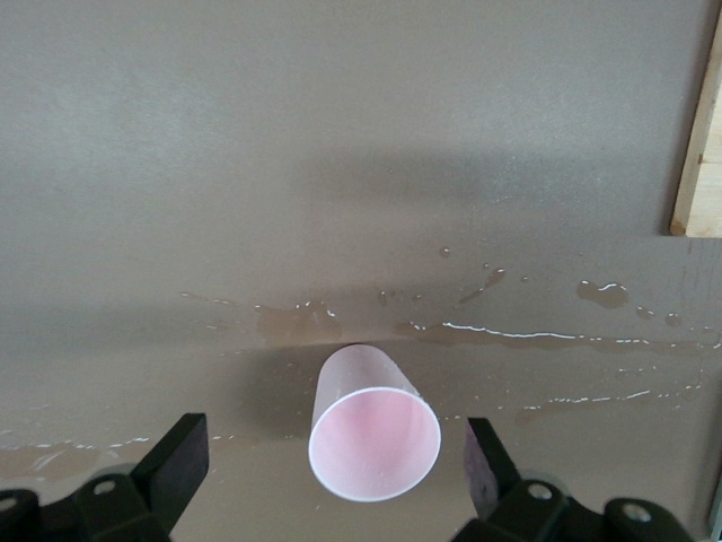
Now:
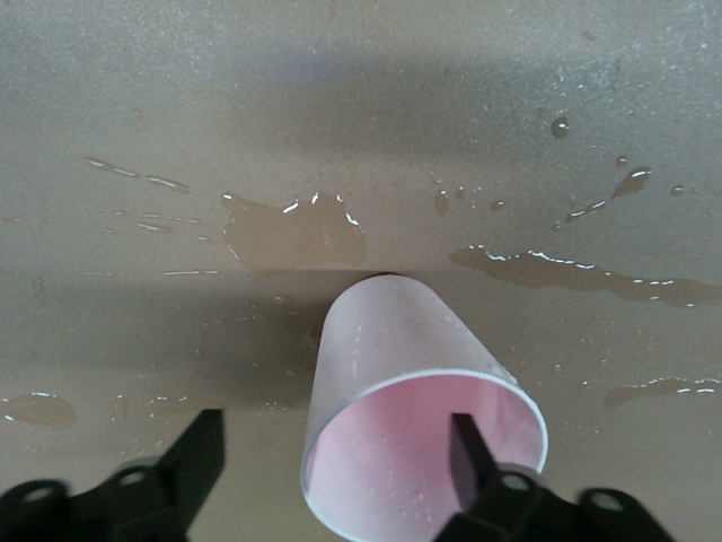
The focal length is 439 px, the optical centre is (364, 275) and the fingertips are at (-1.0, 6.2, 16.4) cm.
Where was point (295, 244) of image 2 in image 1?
[298, 330]
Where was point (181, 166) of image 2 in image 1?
[232, 292]
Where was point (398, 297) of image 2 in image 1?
[359, 355]
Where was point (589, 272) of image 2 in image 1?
[482, 333]
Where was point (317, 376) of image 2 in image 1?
[315, 405]
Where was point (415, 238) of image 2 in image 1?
[369, 321]
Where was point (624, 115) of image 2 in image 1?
[480, 241]
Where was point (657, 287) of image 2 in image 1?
[530, 338]
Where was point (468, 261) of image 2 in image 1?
[404, 332]
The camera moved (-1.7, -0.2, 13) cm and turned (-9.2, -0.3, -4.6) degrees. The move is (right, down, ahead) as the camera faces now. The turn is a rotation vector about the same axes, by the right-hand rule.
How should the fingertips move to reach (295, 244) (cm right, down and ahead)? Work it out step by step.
In image 1: (298, 330)
Lens distortion: small, but the shift is too small to rely on once the turn is undone
Estimated depth ~ 18.7 cm
Right of the camera = (x - centre x) * depth / focal length = (295 - 364) * 18.7 / 439 = -2.9 cm
Down from the camera = (y - centre y) * depth / focal length = (244 - 275) * 18.7 / 439 = -1.3 cm
Offset = (right, down, depth) - fingertips = (-2.9, -1.3, 18.7) - (-1.0, 6.2, 16.4) = (-1.9, -7.5, 2.3) cm
Between the fingers? no
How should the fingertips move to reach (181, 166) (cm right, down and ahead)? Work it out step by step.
In image 1: (232, 292)
Lens distortion: small
Without the rotation = (232, 292) rotated by (9.2, 0.3, 4.6) degrees = (235, 211)
Disparity in x = 235 - 181 = 54 px
Pixels from centre = 235 - 364 = -129 px
Depth = (focal length * move right - pixels from centre * move ahead) / disparity = (439 * (-1.7) - (-129) * 13) / 54 = (-746.3 - (-1677)) / 54 = 930.7 / 54 = 17.2 cm
Right of the camera = (x - centre x) * depth / focal length = (181 - 364) * 17.2 / 439 = -7.2 cm
Down from the camera = (y - centre y) * depth / focal length = (166 - 275) * 17.2 / 439 = -4.3 cm
Offset = (right, down, depth) - fingertips = (-7.2, -4.3, 17.2) - (-1.0, 6.2, 16.4) = (-6.2, -10.5, 0.8) cm
Between the fingers? no
